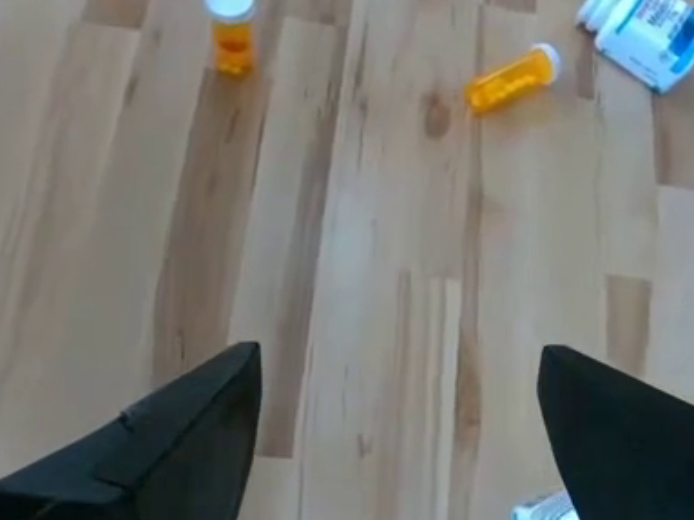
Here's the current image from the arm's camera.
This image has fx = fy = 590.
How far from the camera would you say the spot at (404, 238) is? 36.1 cm
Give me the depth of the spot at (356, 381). 33.3 cm
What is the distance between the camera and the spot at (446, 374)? 34.0 cm
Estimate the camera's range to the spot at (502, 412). 33.7 cm
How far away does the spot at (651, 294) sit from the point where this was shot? 36.9 cm
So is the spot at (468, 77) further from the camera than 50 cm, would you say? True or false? False
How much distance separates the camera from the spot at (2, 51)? 36.5 cm
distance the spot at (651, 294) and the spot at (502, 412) 12.8 cm
